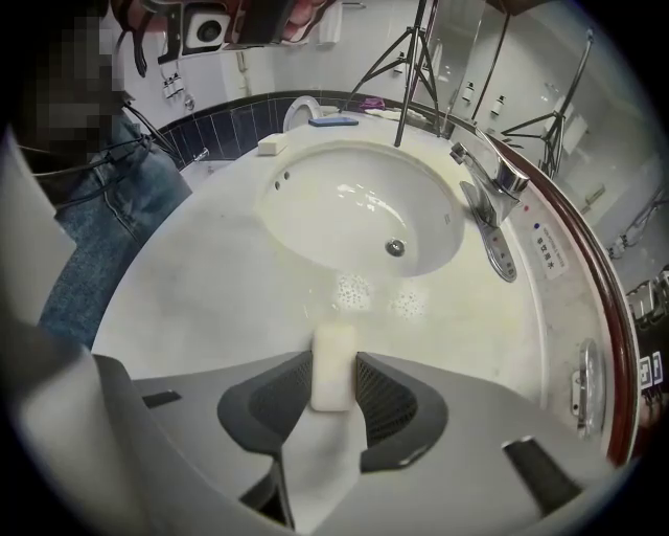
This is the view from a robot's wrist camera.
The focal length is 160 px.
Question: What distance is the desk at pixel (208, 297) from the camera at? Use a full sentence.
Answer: Measured from the camera, the desk at pixel (208, 297) is 12.1cm away.

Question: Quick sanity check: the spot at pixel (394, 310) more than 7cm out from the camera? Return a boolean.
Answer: True

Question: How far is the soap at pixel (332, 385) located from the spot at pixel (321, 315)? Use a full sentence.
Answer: Between the soap at pixel (332, 385) and the spot at pixel (321, 315), the distance is 5.4cm.

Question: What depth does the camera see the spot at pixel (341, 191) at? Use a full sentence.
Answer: The picture puts the spot at pixel (341, 191) at a depth of 37.8cm.

